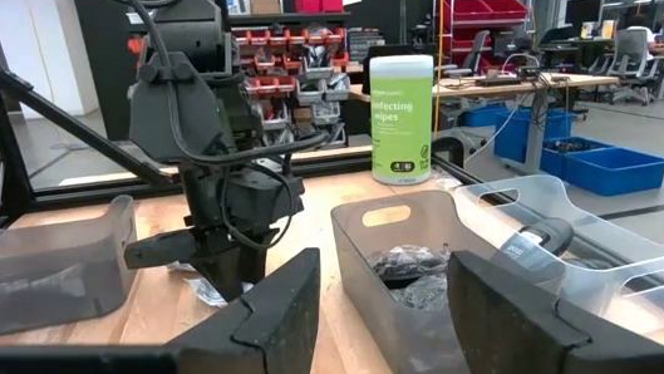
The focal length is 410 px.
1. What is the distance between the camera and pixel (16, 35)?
Approximately 3889 millimeters
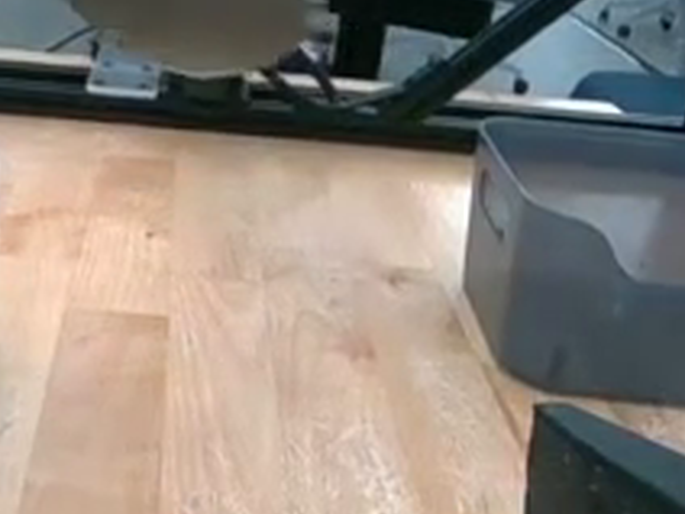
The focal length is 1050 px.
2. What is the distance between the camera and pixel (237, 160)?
Approximately 711 millimeters
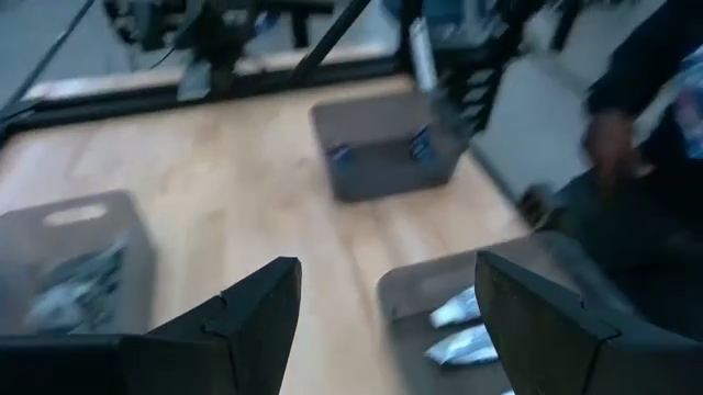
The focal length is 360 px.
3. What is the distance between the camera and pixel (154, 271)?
Approximately 415 millimeters
